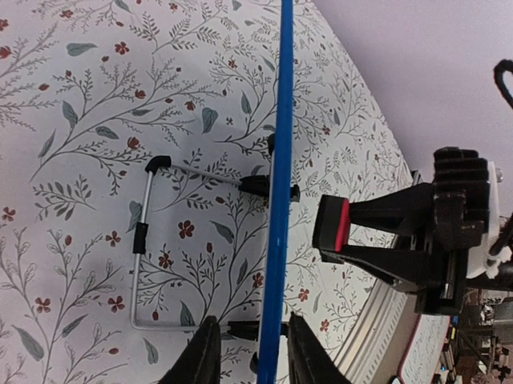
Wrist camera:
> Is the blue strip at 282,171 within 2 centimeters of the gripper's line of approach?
no
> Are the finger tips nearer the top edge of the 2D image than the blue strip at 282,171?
No.
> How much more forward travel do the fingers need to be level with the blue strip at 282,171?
The blue strip at 282,171 lies ahead of the gripper tips, along the gripper axis, by 0.020 meters.
